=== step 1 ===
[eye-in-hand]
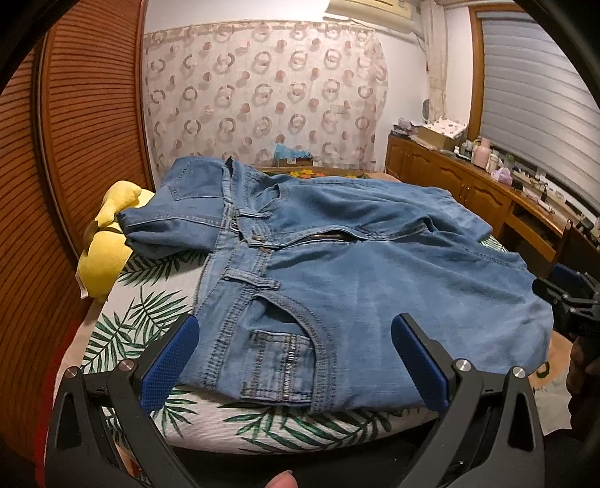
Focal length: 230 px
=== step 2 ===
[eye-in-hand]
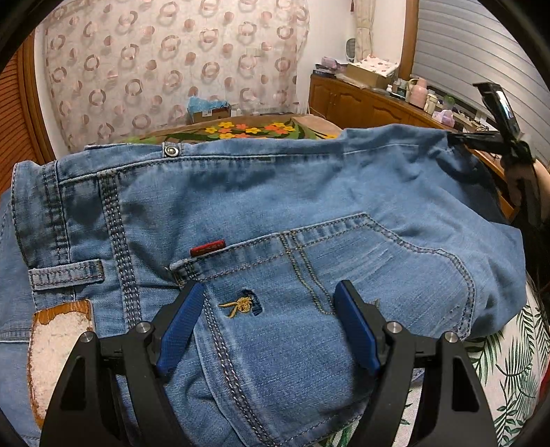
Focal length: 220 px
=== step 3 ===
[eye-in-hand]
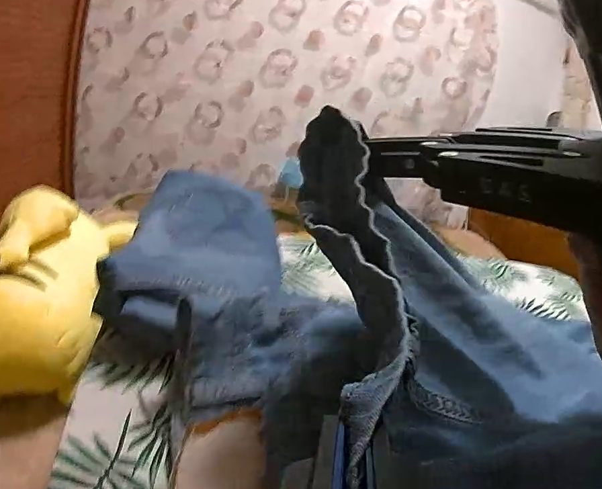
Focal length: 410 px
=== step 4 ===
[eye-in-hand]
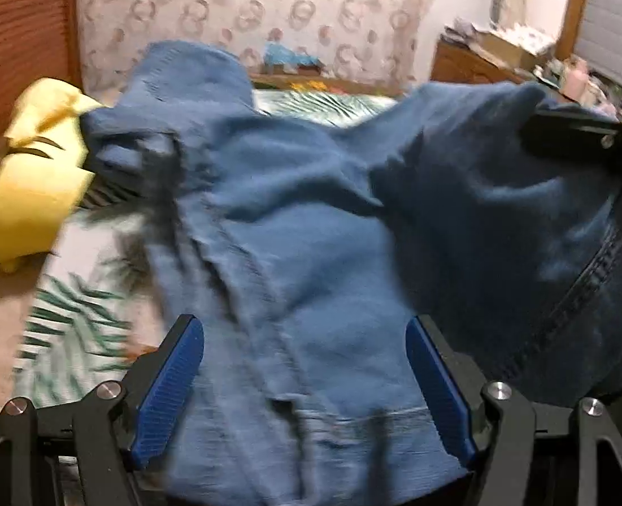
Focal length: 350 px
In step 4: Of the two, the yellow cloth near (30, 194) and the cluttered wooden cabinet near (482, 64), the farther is the cluttered wooden cabinet.
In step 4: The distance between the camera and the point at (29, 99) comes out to 417 mm.
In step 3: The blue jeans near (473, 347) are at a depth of 190 mm.
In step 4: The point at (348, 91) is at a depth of 1384 mm.
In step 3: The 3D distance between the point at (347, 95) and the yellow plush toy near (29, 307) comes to 1943 mm.
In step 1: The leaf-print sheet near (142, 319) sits 198 mm from the camera.
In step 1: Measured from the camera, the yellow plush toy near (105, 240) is 399 mm away.
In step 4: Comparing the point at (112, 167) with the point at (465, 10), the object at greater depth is the point at (465, 10).
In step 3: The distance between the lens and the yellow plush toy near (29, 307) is 434 mm.
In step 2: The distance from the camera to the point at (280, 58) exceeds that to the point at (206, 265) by 1341 mm.
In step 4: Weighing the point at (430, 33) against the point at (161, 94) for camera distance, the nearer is the point at (161, 94).
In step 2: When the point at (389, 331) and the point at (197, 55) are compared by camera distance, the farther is the point at (197, 55).
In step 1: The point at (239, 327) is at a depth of 181 mm.
